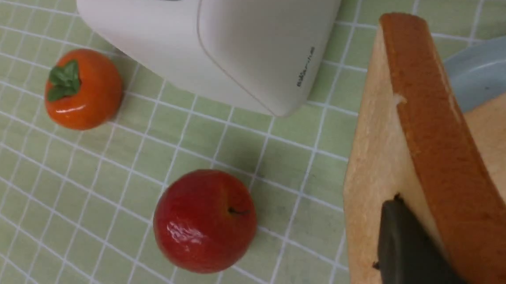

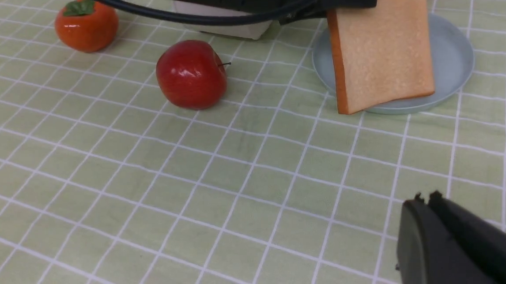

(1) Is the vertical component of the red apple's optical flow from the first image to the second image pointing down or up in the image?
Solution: up
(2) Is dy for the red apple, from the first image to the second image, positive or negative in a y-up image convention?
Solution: positive
